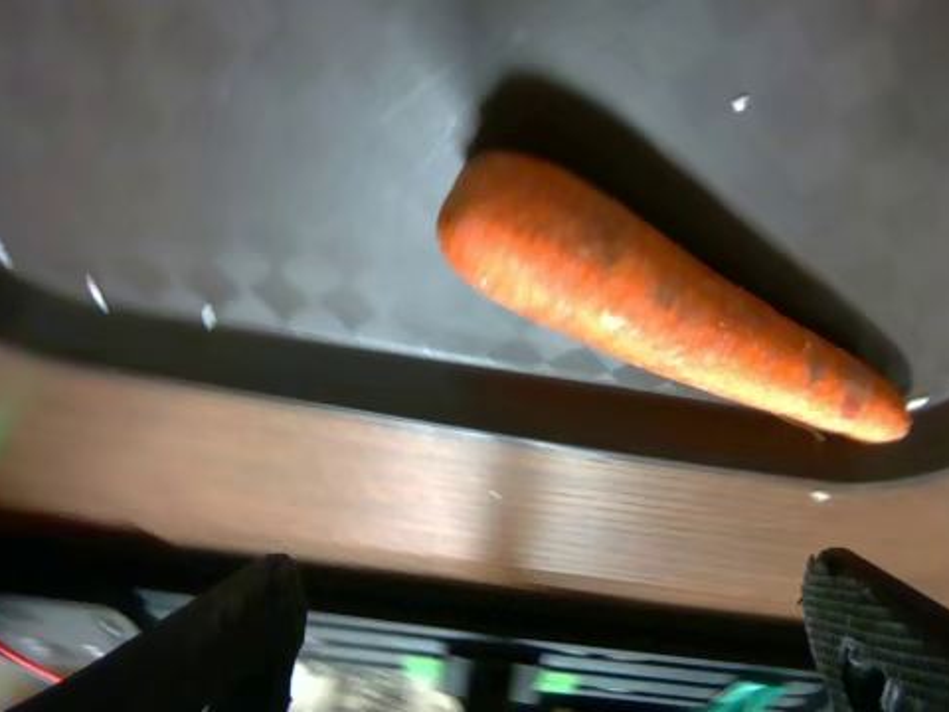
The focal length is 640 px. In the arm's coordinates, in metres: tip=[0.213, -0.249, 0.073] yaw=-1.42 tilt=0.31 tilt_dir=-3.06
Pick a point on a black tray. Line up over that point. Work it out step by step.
Black tray: pixel (196, 155)
Where the gripper would land: (556, 341)
Offset right in the picture ≈ -0.079 m
Offset up in the picture ≈ 0.026 m
Picture right, in the arm's axes = (cos(yaw), sin(yaw)) = (cos(-1.42), sin(-1.42)) = (0.150, -0.989)
Picture up, in the arm's axes = (-sin(yaw), cos(yaw)) = (0.989, 0.150)
Move = offset right · picture right + offset up · picture up = -0.079 · (0.150, -0.989) + 0.026 · (0.989, 0.150) = (0.014, 0.082) m
Goal = tip + move = (0.213, -0.249) + (0.014, 0.082) = (0.227, -0.167) m
Distance to move = √(0.014² + 0.082²) = 0.083 m
Already lined up (within 0.02 m)? 0.083 ≥ 0.02, so no
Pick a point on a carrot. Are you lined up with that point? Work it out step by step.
Carrot: pixel (546, 246)
Where the gripper would land: (556, 341)
Offset right in the picture ≈ -0.002 m
Offset up in the picture ≈ 0.023 m
Picture right, in the arm's axes = (cos(yaw), sin(yaw)) = (cos(-1.42), sin(-1.42)) = (0.150, -0.989)
Picture up, in the arm's axes = (-sin(yaw), cos(yaw)) = (0.989, 0.150)
Move = offset right · picture right + offset up · picture up = -0.002 · (0.150, -0.989) + 0.023 · (0.989, 0.150) = (0.022, 0.005) m
Goal = tip + move = (0.213, -0.249) + (0.022, 0.005) = (0.235, -0.244) m
Distance to move = √(0.022² + 0.005²) = 0.023 m
Lined up (within 0.02 m)? 0.023 ≥ 0.02, so no
